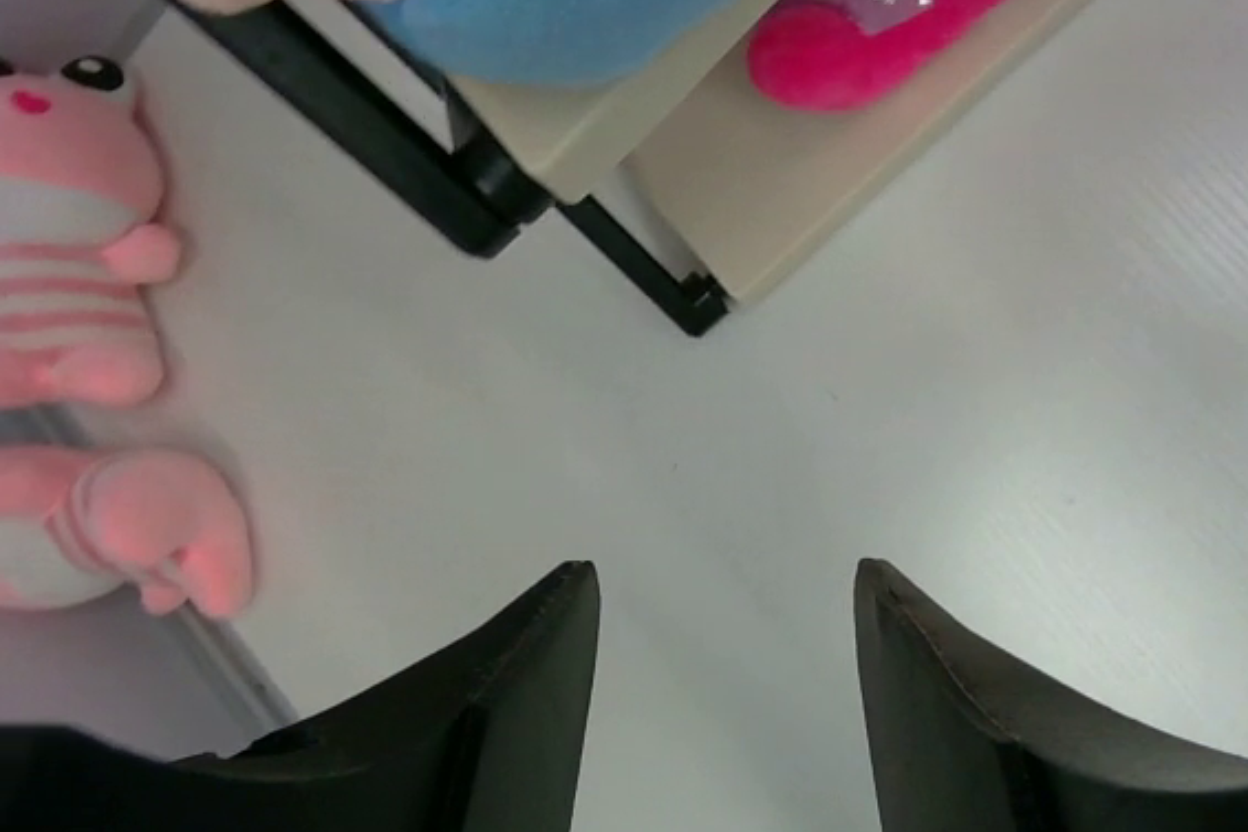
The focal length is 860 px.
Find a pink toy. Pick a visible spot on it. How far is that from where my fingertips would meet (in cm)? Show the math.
Where the fingertips would meet: pixel (722, 585), depth ≈ 14.9 cm
Pink toy: pixel (80, 168), depth ≈ 44.7 cm
Ahead = object depth - fingertip depth = 44.7 - 14.9 = 29.8 cm
Right of the fingertips ≈ -33.5 cm
Down from the fingertips ≈ -17.9 cm
Total distance = √(ahead² + right² + down²) = √(29.8² + (-33.5)² + (-17.9)²) = 48.3 cm
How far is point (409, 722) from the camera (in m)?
0.080
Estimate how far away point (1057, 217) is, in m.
0.383
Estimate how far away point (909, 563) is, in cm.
40.7
